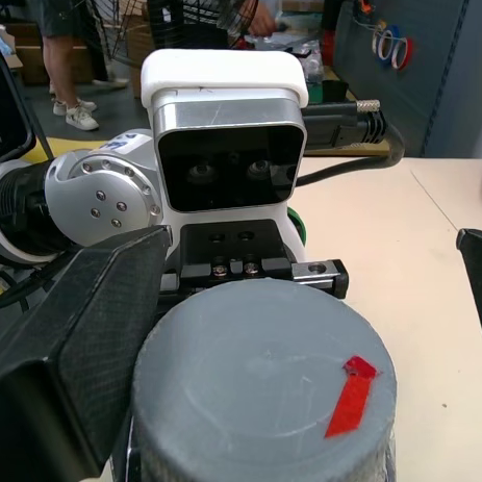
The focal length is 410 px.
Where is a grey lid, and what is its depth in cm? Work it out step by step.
Position in the image: (260, 382)
Edge pixels: (133, 380), (396, 380)
Span in pixels = 396 - 133 = 263 px
True span ≈ 4.6 cm
Depth = focal length * true span / span in pixels = 410 * 4.6 / 263 = 7.2 cm
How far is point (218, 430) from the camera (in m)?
0.063
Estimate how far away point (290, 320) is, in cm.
8.2
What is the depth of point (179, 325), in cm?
8.2
